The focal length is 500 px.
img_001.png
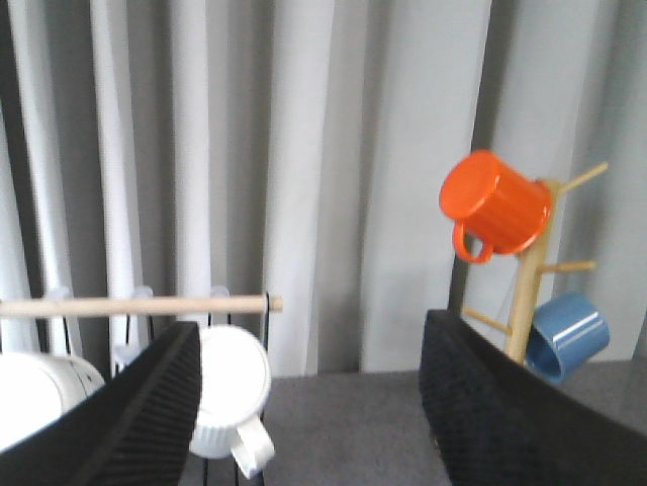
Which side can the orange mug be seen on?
right
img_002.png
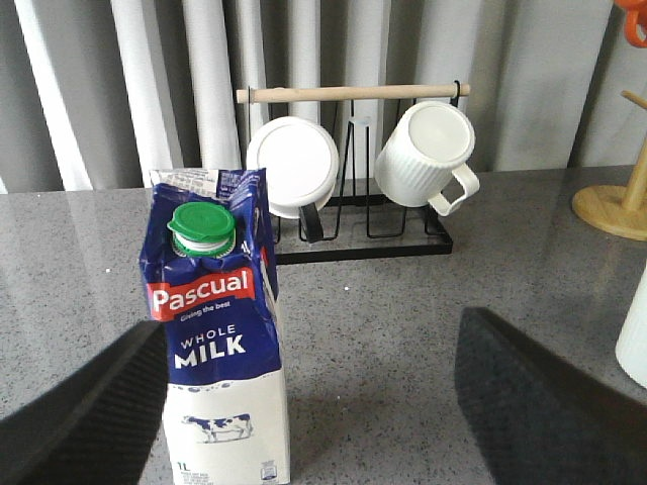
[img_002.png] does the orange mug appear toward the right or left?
right
